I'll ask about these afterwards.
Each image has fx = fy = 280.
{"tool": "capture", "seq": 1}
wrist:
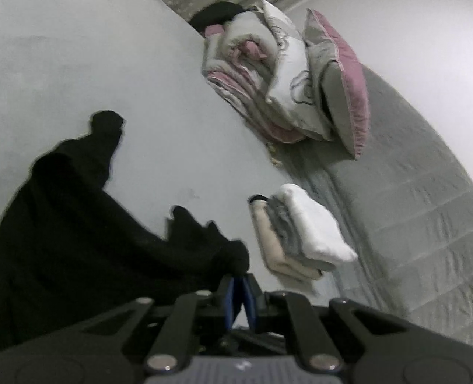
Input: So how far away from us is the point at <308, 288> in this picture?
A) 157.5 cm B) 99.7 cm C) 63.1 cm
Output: C
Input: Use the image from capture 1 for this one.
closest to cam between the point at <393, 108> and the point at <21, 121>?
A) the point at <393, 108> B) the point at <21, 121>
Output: B
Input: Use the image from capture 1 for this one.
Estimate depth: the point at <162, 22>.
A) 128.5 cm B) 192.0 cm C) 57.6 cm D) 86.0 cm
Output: D
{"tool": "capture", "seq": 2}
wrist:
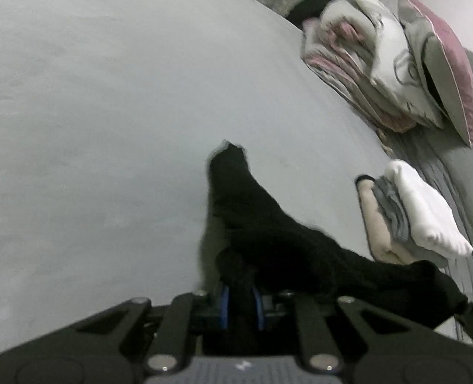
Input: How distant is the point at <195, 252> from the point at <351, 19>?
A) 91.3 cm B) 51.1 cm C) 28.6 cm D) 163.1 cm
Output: A
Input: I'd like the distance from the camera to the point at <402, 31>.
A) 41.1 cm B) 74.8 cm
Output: B
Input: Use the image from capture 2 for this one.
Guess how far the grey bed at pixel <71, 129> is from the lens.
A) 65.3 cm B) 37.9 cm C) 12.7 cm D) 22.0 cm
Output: D
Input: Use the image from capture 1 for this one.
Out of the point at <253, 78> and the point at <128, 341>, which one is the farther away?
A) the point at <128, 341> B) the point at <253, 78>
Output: B
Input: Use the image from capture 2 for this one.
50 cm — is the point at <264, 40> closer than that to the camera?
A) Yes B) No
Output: B
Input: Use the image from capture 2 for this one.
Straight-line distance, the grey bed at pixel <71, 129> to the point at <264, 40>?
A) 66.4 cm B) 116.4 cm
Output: A
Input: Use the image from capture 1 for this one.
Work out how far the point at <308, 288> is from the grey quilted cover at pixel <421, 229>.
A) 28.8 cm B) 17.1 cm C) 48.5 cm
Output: C
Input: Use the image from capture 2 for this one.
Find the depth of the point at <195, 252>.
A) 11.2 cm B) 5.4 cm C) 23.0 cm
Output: C
